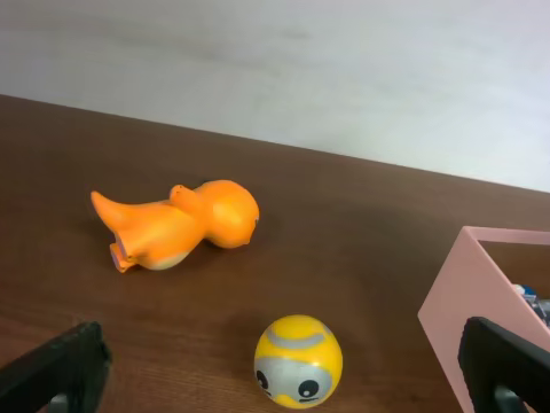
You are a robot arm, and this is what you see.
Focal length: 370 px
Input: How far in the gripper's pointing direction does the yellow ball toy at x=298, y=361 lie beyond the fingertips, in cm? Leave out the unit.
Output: 9.0
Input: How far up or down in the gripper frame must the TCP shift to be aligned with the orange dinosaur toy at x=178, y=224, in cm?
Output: 8.0 down
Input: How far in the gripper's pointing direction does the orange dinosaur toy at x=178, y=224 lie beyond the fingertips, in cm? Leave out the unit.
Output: 20.8
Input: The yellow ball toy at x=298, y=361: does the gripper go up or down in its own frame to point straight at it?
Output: down
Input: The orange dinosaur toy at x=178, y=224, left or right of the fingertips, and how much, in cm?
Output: 9.4 left
